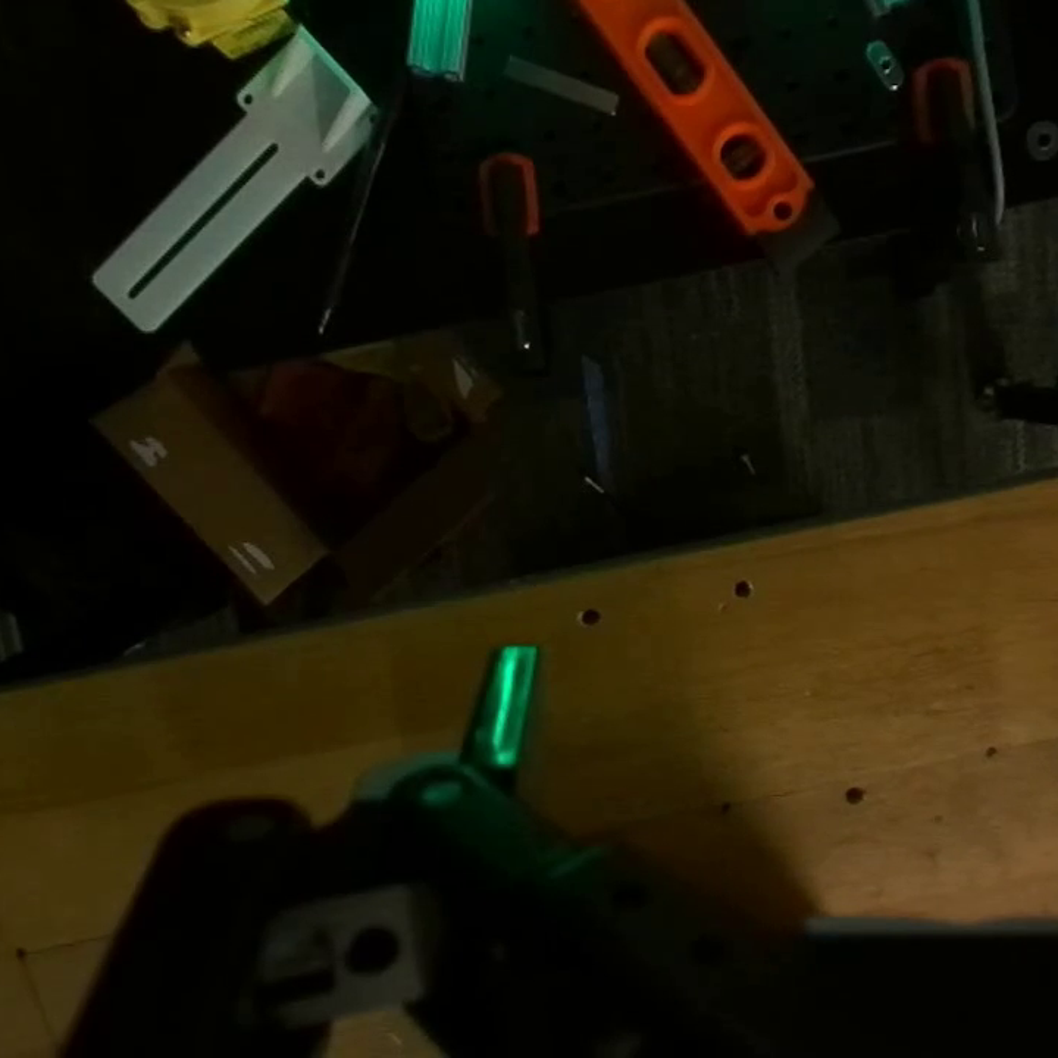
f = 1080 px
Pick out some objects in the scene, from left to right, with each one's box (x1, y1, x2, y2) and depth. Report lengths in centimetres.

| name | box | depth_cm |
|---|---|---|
| white plastic bracket | [93, 28, 378, 332] | 63.8 |
| cardboard box | [94, 332, 500, 607] | 115.2 |
| orange and black clamp | [478, 153, 548, 375] | 62.3 |
| orange spirit level | [577, 0, 833, 256] | 60.2 |
| orange and black clamp | [910, 57, 998, 262] | 62.0 |

